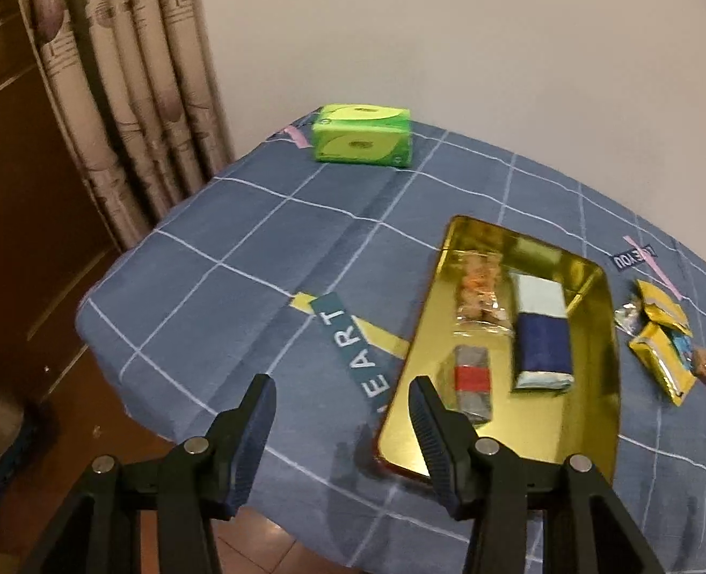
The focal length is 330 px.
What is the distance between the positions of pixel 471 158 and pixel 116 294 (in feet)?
1.726

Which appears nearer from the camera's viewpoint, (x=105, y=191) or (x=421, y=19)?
(x=421, y=19)

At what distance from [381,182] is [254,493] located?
37.6 cm

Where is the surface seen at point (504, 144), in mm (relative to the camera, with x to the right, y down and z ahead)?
(268, -250, 497)

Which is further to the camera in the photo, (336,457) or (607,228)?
(607,228)

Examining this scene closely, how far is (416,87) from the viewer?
50.5 cm

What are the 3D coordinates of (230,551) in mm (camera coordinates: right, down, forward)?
(-274, 603, 534)

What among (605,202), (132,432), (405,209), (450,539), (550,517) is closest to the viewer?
(550,517)

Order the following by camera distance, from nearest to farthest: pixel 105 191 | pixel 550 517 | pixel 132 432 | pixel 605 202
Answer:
pixel 550 517
pixel 605 202
pixel 105 191
pixel 132 432

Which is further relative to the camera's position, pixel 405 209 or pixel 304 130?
pixel 304 130

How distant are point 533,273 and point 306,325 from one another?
0.240 meters

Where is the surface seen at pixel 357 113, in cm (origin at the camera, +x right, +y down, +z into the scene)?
(0.8, -24.7, 42.4)

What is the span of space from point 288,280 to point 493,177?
1.110ft

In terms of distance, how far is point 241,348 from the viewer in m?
0.267

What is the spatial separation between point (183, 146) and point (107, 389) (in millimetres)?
743

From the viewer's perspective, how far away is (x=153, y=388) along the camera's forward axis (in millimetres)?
238

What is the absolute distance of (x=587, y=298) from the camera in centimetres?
28.8

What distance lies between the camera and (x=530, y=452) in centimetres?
20.9

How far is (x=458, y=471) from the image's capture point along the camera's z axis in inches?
2.70

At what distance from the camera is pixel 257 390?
0.331 feet

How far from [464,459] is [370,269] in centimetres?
25.7

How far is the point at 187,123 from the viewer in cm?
71.2

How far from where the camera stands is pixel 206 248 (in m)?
0.343
